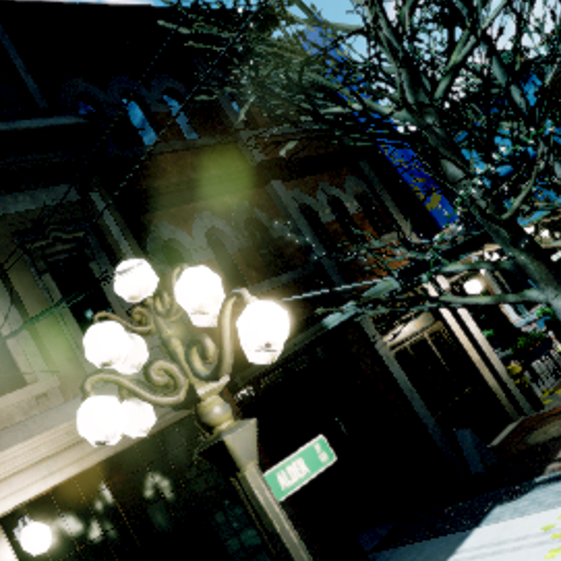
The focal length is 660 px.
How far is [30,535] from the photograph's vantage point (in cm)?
576

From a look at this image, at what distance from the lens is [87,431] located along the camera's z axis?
293 cm

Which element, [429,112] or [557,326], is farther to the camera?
[557,326]

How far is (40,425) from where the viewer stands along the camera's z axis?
6.47 metres

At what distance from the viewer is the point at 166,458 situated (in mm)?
7720

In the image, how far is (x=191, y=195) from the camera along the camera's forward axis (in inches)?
425

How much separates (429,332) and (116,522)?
8.32m

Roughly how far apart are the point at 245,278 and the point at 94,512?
508 centimetres

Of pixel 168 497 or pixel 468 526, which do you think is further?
pixel 468 526

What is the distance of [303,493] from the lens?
9466 millimetres

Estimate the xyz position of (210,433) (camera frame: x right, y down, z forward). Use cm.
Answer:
(-38, 81, 343)

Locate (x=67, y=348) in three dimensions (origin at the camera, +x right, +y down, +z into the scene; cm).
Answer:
(-250, 79, 737)

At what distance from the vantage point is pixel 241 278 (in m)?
10.9

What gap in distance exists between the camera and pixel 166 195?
34.2ft

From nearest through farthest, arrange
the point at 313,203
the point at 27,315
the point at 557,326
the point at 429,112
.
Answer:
the point at 27,315 < the point at 429,112 < the point at 313,203 < the point at 557,326

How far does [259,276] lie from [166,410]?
146 inches

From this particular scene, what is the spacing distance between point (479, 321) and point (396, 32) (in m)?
33.4

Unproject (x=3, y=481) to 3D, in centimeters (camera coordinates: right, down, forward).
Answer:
(-274, 199, 604)

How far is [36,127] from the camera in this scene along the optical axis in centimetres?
848

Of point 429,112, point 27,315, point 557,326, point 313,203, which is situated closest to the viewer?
point 27,315

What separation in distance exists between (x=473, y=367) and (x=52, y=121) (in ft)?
30.5

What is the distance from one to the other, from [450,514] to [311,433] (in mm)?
2562
